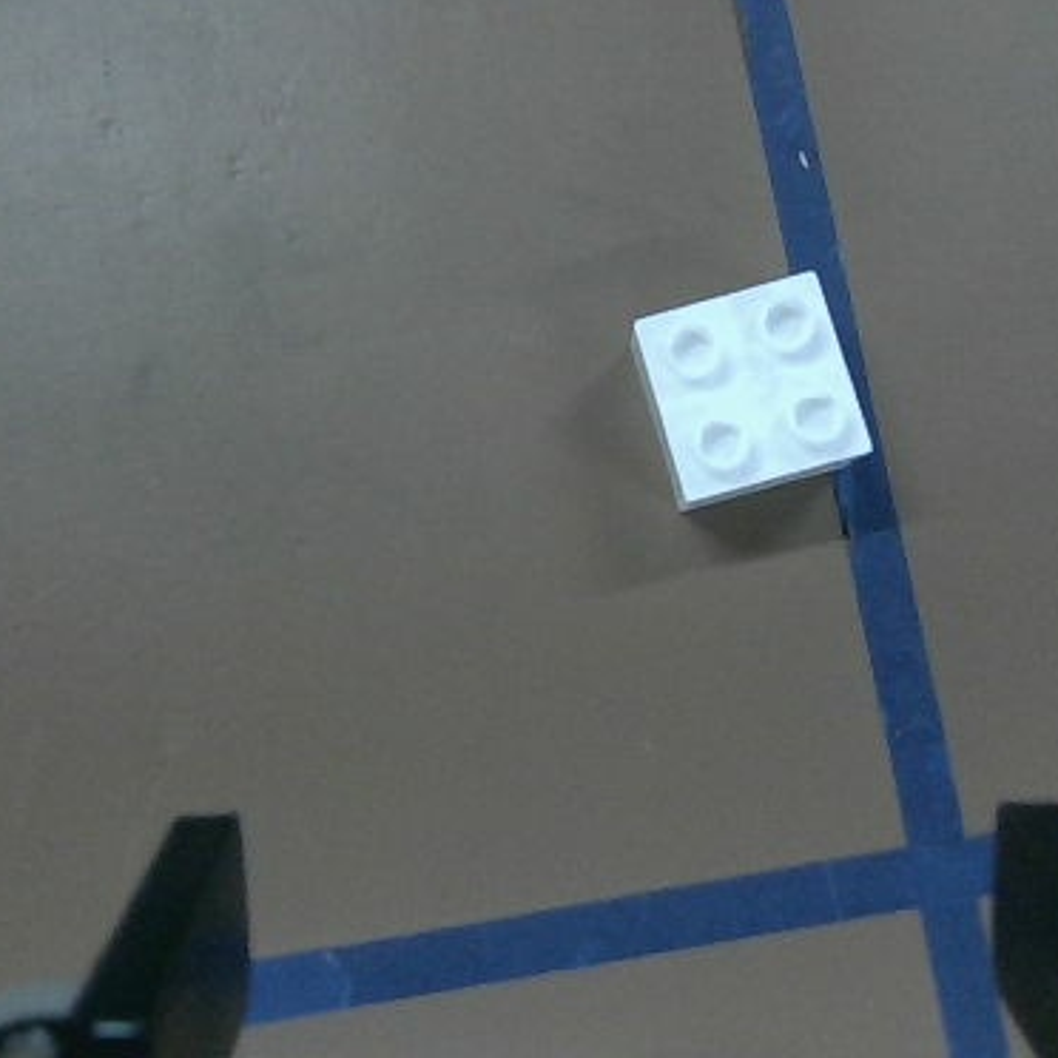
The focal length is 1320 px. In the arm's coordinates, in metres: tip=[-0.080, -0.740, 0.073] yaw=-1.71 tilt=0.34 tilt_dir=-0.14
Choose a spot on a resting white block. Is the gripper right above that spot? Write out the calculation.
Resting white block: pixel (746, 376)
Spot straight below the gripper: (588, 803)
Offset right in the image ≈ 0.028 m
Offset up in the image ≈ 0.069 m
Image right, in the arm's axes = (cos(yaw), sin(yaw)) = (cos(-1.71), sin(-1.71)) = (-0.139, -0.990)
Image up, in the arm's axes = (-sin(yaw), cos(yaw)) = (0.990, -0.139)
Move = offset right × image right + offset up × image up = 0.028 × (-0.139, -0.990) + 0.069 × (0.990, -0.139) = (0.064, -0.037) m
Target = tip + move = (-0.080, -0.740) + (0.064, -0.037) = (-0.016, -0.777) m
Length of the move = √(0.064² + (-0.037)²) = 0.074 m
Lined up (within 0.02 m)? 0.074 ≥ 0.02, so no
